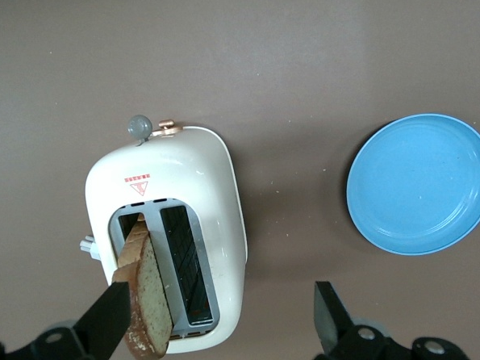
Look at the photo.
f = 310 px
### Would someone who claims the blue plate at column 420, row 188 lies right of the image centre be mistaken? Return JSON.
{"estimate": "no"}

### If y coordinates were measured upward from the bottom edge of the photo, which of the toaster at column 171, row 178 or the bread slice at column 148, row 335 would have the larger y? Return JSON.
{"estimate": "the toaster"}

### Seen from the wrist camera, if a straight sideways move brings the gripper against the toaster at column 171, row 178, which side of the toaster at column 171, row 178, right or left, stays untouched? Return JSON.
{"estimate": "left"}

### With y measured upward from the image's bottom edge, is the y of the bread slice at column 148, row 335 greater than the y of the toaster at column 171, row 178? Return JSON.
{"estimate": "no"}

